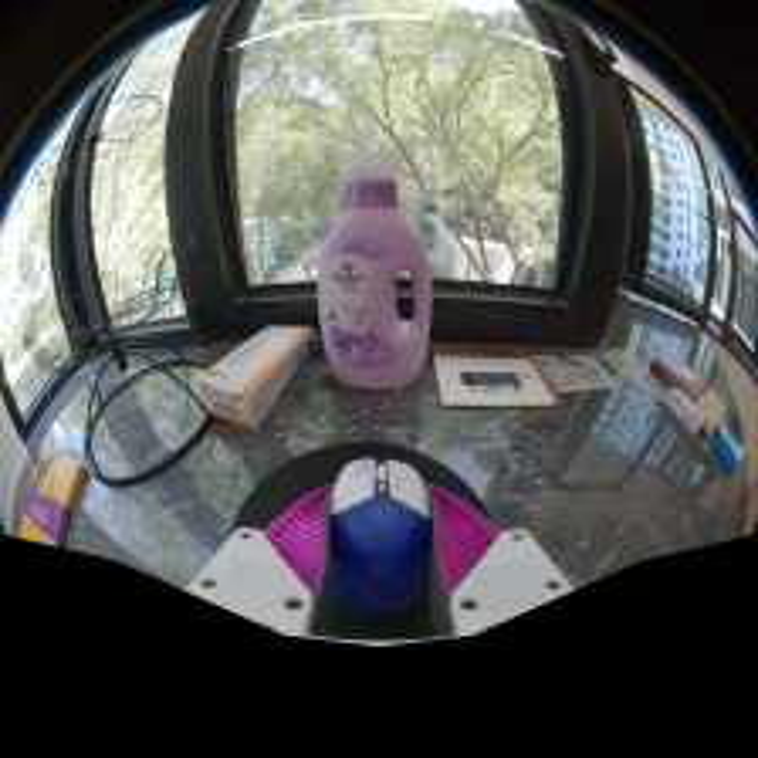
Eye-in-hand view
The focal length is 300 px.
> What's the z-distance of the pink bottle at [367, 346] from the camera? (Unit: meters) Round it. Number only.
0.33
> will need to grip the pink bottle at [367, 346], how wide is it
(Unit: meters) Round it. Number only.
0.11
